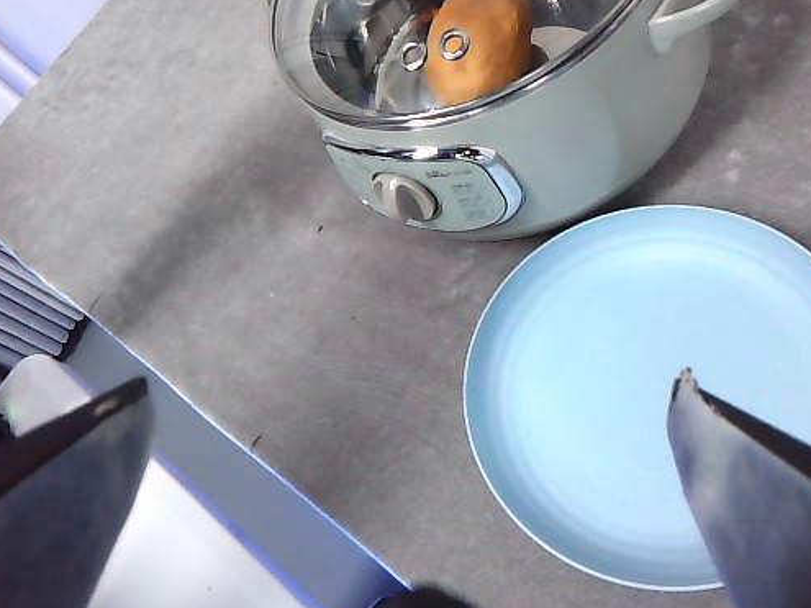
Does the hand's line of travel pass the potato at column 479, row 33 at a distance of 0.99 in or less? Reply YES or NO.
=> NO
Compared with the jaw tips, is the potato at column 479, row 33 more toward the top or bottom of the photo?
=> top
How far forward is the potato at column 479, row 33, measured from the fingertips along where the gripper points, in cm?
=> 32.8
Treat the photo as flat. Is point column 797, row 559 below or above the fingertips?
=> below
